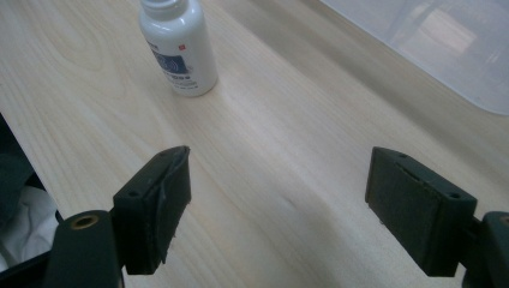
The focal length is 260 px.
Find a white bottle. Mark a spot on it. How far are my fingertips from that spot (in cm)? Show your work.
Where the fingertips would meet: at (274, 159), depth ~ 11.2 cm
White bottle: at (172, 19), depth ~ 11.5 cm
Ahead = object depth - fingertip depth = 11.5 - 11.2 = 0.3 cm
Right of the fingertips ~ -4.5 cm
Down from the fingertips ~ -6.1 cm
Distance = sqrt(ahead**2 + right**2 + down**2) = sqrt(0.3**2 + (-4.5)**2 + (-6.1)**2) = 7.6 cm
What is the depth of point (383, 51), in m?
0.172
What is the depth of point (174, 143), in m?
0.150
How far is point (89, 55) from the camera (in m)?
0.178
